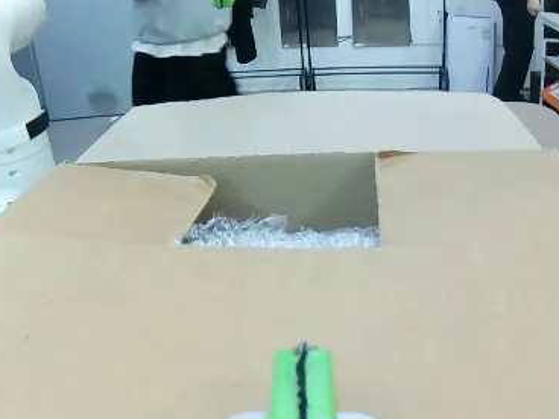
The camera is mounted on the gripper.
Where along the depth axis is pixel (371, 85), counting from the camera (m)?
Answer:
3.99 meters
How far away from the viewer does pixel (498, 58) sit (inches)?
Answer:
137 inches
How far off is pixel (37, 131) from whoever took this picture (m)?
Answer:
0.70 meters
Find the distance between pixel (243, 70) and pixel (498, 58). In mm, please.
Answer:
1911 millimeters
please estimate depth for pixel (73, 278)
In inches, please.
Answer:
9 inches
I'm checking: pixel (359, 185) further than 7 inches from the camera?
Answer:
yes
